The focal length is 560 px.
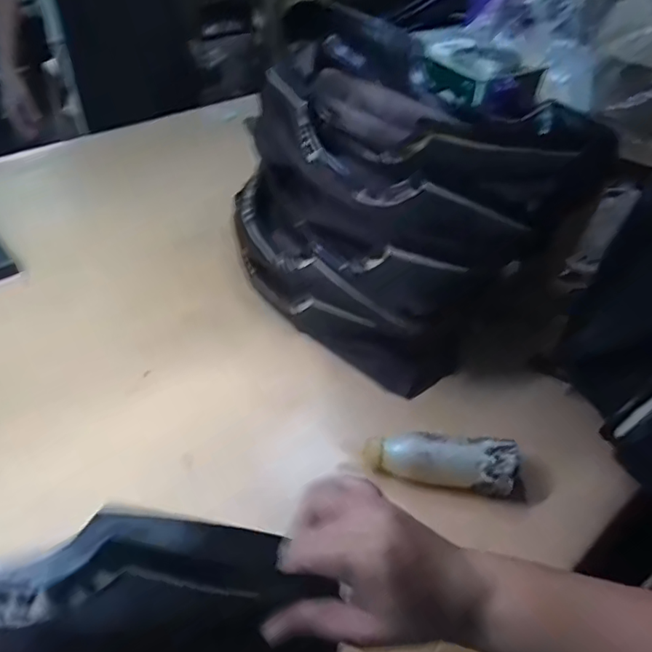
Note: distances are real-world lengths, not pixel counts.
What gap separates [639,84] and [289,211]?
1.336ft

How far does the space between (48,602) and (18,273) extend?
51.6 cm

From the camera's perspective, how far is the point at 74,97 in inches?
52.42

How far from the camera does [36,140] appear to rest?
1.36m

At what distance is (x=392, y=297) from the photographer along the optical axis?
517mm

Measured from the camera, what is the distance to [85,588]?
0.845ft

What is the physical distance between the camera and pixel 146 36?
49.75 inches

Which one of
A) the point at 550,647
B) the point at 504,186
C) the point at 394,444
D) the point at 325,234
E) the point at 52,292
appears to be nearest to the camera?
the point at 550,647

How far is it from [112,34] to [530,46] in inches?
36.63

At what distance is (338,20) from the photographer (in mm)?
598

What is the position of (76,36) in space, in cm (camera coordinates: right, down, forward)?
(-55.6, -64.7, 125.3)

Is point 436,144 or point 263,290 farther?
point 263,290

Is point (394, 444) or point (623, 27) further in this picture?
point (623, 27)

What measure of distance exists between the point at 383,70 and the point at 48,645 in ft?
1.83

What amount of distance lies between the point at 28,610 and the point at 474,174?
1.340 ft

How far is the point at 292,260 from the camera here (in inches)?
22.38

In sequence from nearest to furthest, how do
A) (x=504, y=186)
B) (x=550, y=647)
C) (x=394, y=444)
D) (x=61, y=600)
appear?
(x=61, y=600) < (x=550, y=647) < (x=504, y=186) < (x=394, y=444)

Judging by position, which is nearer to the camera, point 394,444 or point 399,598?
point 399,598

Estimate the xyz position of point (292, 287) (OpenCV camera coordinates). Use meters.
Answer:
(-0.037, -0.041, 0.609)

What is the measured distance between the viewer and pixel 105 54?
1268 mm

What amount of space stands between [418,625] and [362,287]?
1.019 feet

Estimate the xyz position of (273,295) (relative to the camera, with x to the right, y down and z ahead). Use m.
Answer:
(-0.060, -0.035, 0.650)

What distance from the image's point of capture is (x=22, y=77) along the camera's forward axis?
1.32 metres
